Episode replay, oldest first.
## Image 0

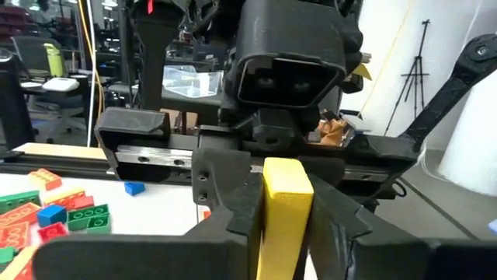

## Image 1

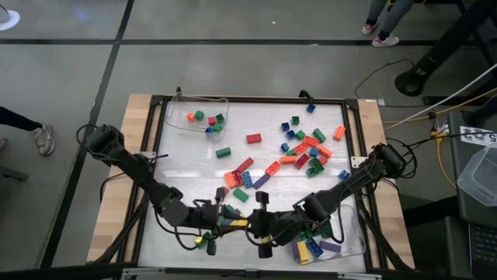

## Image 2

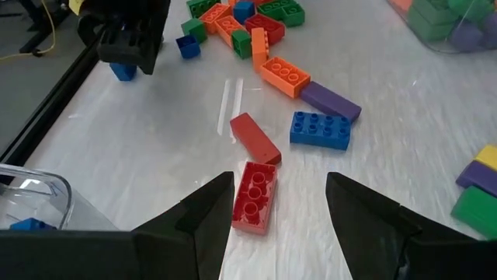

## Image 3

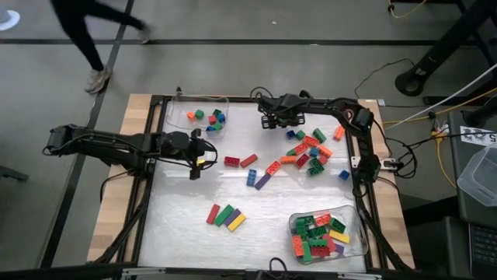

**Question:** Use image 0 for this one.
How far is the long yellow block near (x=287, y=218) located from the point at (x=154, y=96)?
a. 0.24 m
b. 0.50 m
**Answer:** b

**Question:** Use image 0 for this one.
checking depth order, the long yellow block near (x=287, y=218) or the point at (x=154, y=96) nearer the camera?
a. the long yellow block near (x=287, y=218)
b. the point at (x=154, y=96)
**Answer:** a

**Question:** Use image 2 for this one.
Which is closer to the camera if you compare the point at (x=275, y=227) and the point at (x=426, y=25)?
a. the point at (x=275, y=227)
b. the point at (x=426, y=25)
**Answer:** a

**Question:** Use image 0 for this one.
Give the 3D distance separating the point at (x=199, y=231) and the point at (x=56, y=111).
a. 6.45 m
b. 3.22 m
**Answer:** b

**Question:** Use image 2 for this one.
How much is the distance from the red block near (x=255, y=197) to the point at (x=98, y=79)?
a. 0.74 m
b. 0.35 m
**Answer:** b

